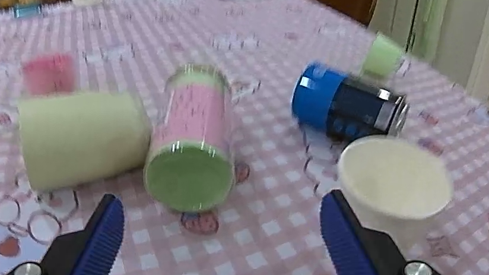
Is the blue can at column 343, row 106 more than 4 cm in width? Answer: yes
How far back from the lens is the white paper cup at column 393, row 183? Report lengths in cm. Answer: roughly 22.2 cm
